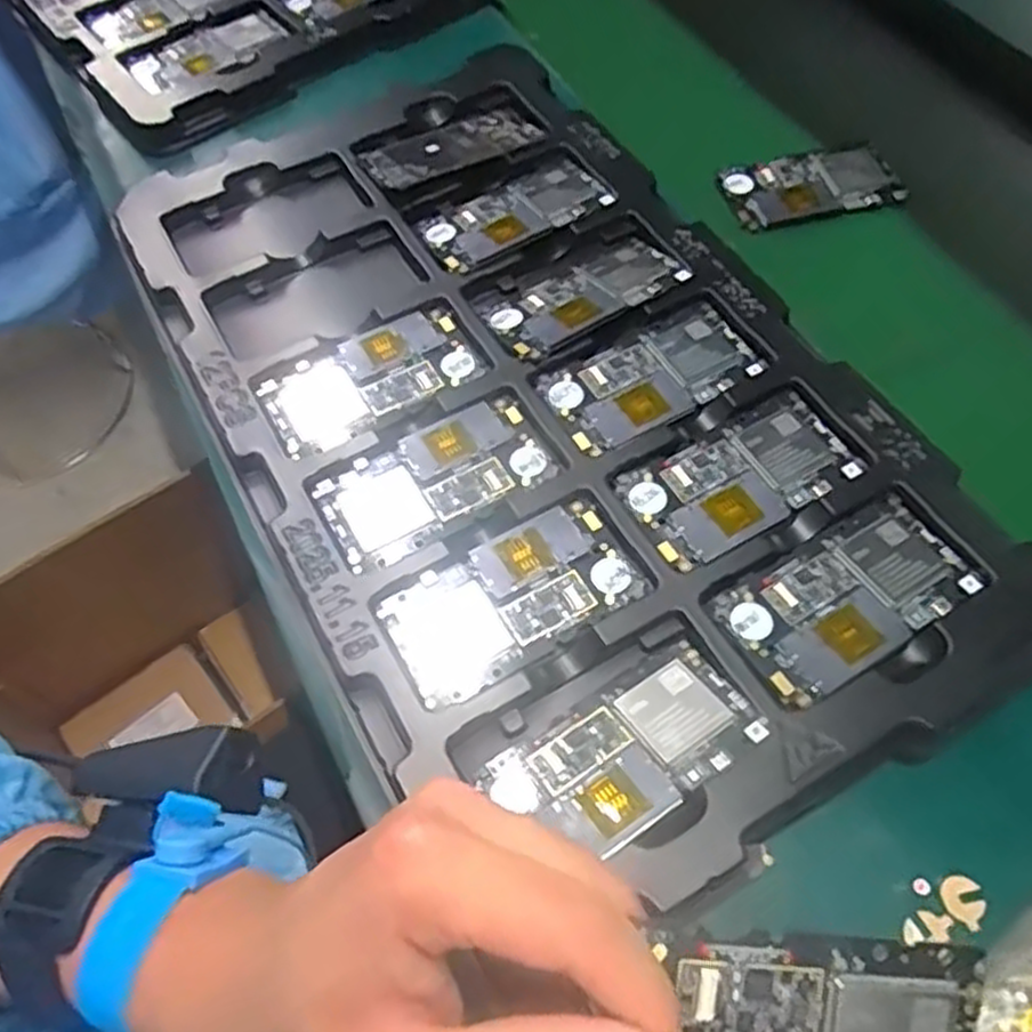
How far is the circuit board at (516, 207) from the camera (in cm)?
56.1
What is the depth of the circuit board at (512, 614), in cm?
42.4
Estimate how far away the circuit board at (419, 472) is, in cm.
46.2
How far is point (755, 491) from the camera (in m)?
0.455
